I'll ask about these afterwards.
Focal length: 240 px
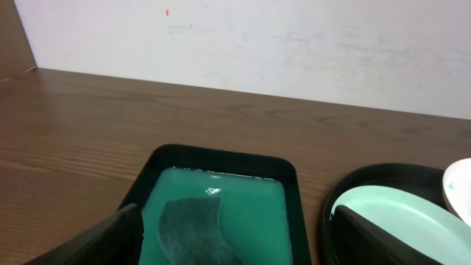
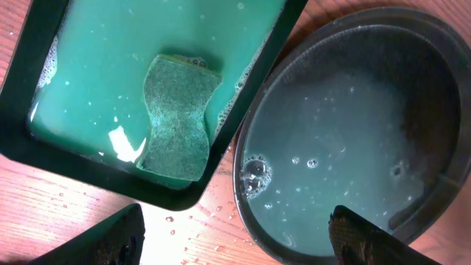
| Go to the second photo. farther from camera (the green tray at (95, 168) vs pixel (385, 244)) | The green tray at (95, 168) |
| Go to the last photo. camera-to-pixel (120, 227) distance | 77 millimeters |
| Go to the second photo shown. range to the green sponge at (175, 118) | 230 millimeters |
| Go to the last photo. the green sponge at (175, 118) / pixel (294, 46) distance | 150 millimeters |
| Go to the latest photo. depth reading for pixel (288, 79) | 268 millimeters |
